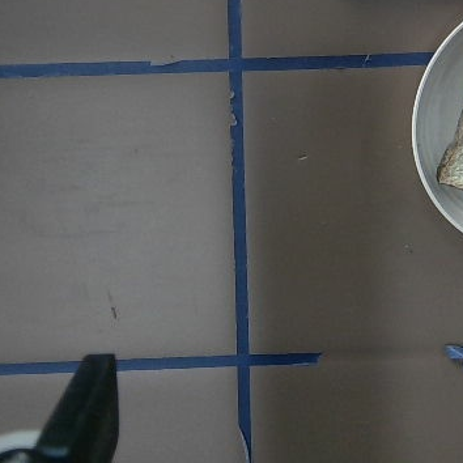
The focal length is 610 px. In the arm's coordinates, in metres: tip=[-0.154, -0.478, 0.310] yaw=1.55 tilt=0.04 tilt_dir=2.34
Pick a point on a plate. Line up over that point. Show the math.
Plate: at (432, 97)
Going straight down, the gripper lands at: (257, 190)
Gap right in the image ≈ 0.133 m
Gap up in the image ≈ 0.070 m
Image right, in the arm's axes = (cos(yaw), sin(yaw)) = (cos(1.55), sin(1.55)) = (0.021, 1.000)
Image up, in the arm's axes = (-sin(yaw), cos(yaw)) = (-1.000, 0.021)
Move = gap right · image right + gap up · image up = 0.133 · (0.021, 1.000) + 0.070 · (-1.000, 0.021) = (-0.067, 0.134) m
Target = tip + move = (-0.154, -0.478) + (-0.067, 0.134) = (-0.221, -0.344) m
Distance to move = √((-0.067)² + 0.134²) = 0.150 m
Lined up before moving (within 0.02 m)? 0.150 ≥ 0.02, so no
